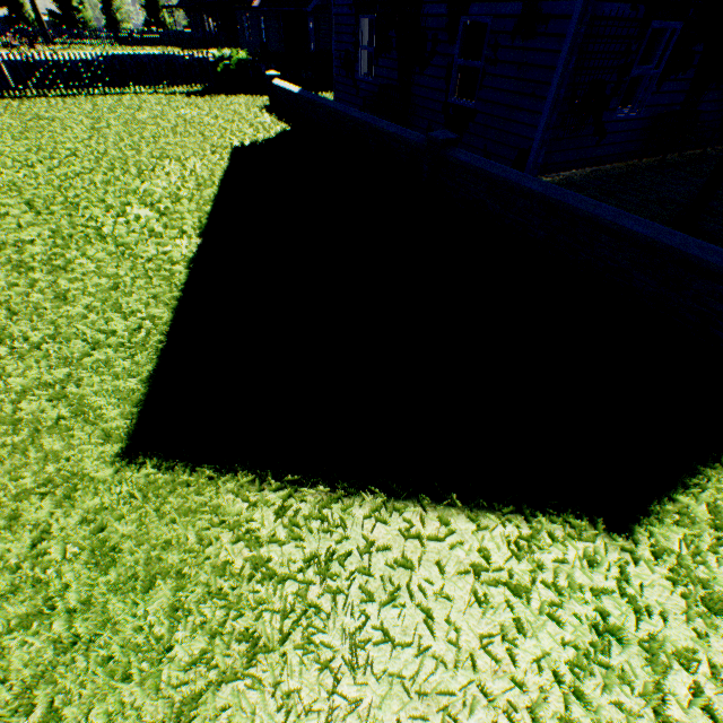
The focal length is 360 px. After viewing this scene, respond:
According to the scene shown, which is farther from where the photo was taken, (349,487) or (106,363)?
(106,363)

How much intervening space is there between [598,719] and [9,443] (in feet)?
13.4

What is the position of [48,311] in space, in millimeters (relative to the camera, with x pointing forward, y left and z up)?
(3936, 3413, 547)

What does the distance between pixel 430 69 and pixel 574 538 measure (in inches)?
443

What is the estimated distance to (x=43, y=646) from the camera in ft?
6.23

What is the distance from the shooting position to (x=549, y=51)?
6.72 metres

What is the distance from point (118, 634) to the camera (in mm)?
1938

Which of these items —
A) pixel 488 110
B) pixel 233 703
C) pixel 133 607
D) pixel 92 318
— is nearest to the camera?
pixel 233 703

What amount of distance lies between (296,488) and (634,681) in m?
2.11

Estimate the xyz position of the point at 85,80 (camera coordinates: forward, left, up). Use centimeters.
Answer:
(1441, 1101, 1119)

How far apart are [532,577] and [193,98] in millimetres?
18478

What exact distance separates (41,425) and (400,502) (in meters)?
2.88

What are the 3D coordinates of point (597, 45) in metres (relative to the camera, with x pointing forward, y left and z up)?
(6.67, -4.35, 5.83)

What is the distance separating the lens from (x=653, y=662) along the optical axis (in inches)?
75.3

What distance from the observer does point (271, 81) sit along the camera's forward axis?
12.8 m

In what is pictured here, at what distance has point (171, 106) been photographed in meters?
13.3

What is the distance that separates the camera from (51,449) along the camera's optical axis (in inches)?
107

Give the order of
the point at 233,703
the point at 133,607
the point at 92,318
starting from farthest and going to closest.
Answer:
the point at 92,318 > the point at 133,607 > the point at 233,703

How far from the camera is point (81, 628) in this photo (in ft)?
6.33

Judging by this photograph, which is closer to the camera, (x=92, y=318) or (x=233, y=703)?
(x=233, y=703)

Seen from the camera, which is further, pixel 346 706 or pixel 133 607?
pixel 133 607

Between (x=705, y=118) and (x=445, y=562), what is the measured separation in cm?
1354

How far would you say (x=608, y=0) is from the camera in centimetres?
623
